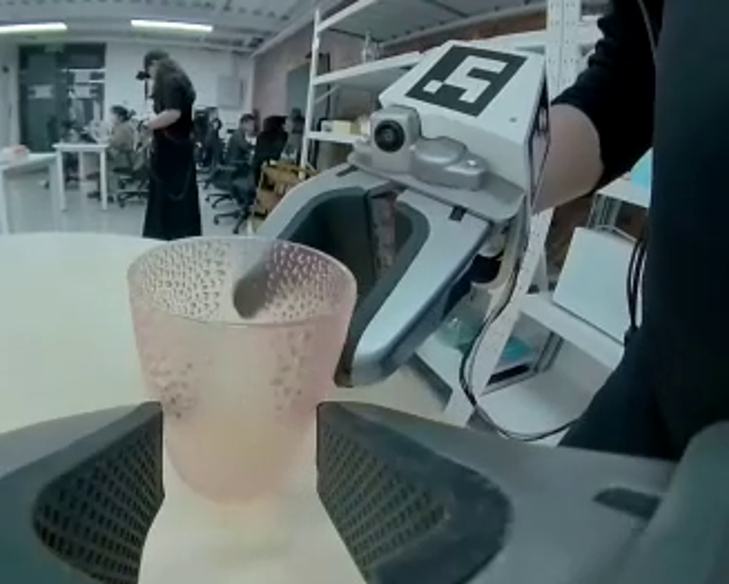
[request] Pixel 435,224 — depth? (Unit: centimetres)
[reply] 14 centimetres
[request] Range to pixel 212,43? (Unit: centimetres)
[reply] 438 centimetres
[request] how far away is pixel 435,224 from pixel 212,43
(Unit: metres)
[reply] 6.40 metres
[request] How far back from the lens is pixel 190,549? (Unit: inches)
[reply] 7 inches
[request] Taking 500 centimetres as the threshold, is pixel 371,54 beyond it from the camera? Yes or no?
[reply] no
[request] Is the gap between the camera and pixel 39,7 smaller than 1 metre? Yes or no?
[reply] no
